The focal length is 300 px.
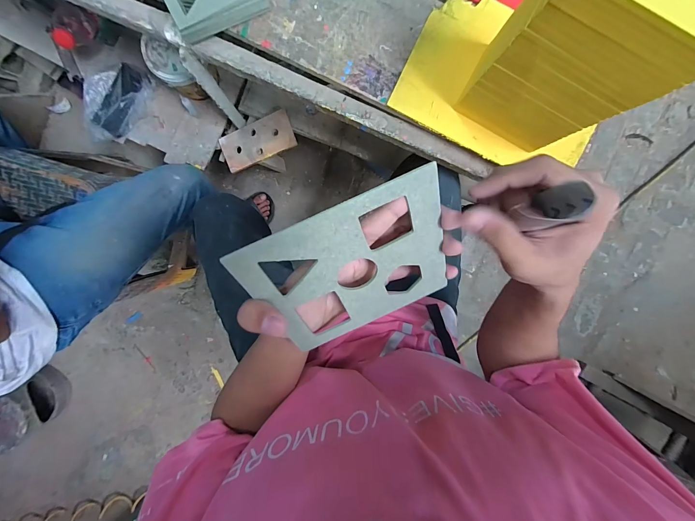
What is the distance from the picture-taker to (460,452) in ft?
0.74

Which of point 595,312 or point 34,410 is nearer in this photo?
point 34,410

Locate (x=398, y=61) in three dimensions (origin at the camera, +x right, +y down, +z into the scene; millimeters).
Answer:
(78, -306, 465)

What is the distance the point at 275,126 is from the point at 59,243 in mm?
496

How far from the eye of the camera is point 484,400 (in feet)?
0.99

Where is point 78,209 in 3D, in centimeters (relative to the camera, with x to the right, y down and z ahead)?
(-48.8, -9.2, 54.8)

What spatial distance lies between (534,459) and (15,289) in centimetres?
72.0

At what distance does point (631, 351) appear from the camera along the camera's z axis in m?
1.23

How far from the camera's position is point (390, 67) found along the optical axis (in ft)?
1.53

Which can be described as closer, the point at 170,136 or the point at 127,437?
the point at 170,136

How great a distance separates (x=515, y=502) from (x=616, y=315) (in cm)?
141.2

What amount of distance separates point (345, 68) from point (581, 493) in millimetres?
547

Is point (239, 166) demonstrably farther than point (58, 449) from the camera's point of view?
No

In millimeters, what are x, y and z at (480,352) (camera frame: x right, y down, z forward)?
(181, 126, 413)

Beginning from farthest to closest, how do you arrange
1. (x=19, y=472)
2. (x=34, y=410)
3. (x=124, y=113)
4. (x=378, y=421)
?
(x=19, y=472), (x=34, y=410), (x=124, y=113), (x=378, y=421)

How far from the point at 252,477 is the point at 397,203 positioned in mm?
259

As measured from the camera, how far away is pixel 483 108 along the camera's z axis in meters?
0.43

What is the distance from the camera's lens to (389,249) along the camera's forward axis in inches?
8.18

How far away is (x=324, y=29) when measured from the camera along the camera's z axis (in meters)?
0.46

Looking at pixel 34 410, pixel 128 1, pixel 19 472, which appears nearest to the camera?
pixel 128 1

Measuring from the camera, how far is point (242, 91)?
2.516ft

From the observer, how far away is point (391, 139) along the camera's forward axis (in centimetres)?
50.6

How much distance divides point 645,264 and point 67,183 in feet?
6.06
